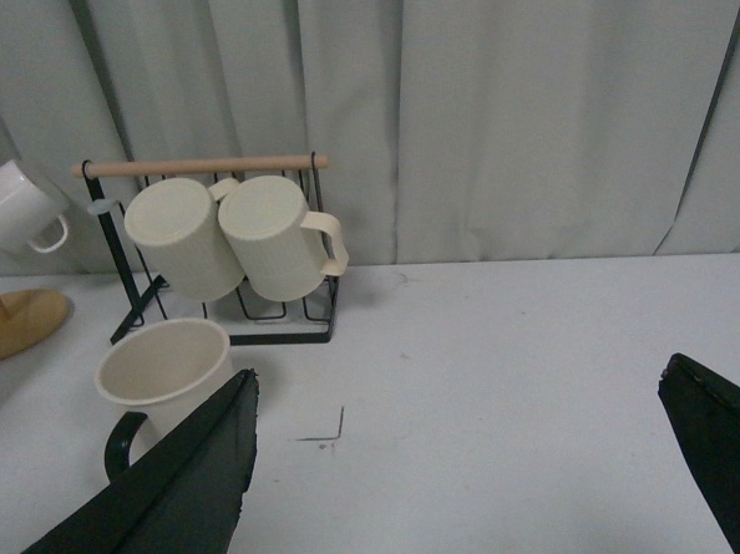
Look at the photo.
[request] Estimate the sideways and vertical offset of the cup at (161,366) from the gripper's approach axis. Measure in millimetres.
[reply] You'd move 208 millimetres left and 213 millimetres down.
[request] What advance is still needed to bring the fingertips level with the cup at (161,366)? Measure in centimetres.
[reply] Estimated 23.6 centimetres.
